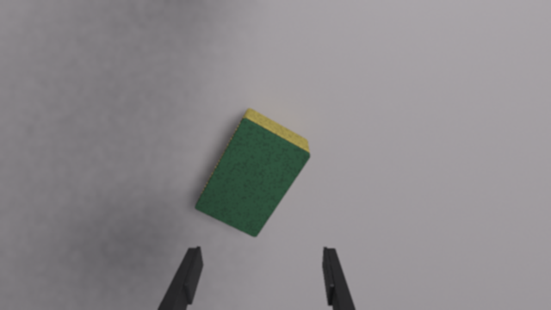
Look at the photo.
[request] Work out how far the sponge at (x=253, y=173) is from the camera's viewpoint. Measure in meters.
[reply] about 0.277 meters
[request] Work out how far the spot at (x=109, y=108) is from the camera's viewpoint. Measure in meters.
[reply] about 0.299 meters
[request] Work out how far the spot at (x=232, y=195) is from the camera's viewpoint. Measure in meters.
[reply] about 0.287 meters
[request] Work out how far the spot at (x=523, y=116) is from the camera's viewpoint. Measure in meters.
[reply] about 0.287 meters
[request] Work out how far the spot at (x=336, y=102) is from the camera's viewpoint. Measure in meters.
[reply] about 0.288 meters
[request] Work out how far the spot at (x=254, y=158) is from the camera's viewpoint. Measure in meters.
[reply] about 0.271 meters
